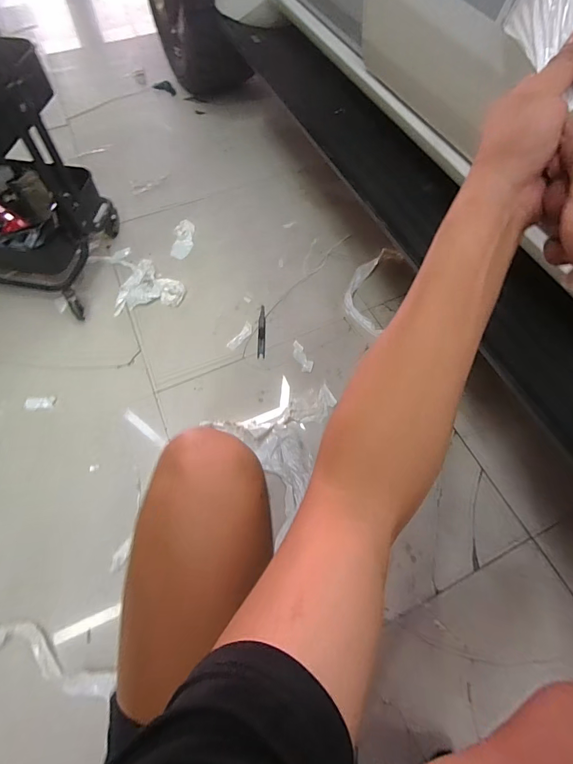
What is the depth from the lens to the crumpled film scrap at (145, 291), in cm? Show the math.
Edge pixels: (118, 290), (186, 290)
Real size parallel to the image plane: about 18.9 cm
Size in the image = 186 - 118 = 68 px
Focal length: about 380 px
Depth = focal length * real size / size in the image = 380 * 18.9 / 68 = 105.6 cm
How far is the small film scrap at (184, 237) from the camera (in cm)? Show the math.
Edge pixels: (187, 219), (179, 260)
Real size parallel to the image plane: about 12.7 cm
Size in the image = sqrt((187 - 179)^2 + (260 - 219)^2) = 42 px
Depth = focal length * real size / size in the image = 380 * 12.7 / 42 = 114.9 cm
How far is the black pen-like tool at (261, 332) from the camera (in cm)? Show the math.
Edge pixels: (262, 306), (260, 358)
Real size parallel to the image plane: about 13.7 cm
Size in the image = sqrt((262 - 260)^2 + (358 - 306)^2) = 52 px
Depth = focal length * real size / size in the image = 380 * 13.7 / 52 = 100.1 cm
